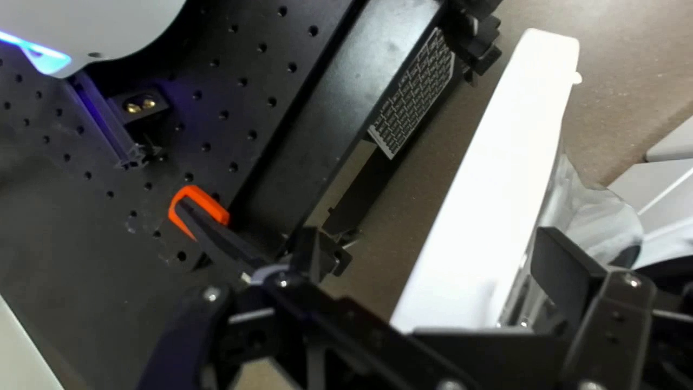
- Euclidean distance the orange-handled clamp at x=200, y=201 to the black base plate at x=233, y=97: 0.07 metres.
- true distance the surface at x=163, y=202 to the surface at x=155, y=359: 0.20 metres.
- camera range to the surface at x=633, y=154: 0.77 metres.
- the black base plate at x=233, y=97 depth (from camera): 0.25 metres.
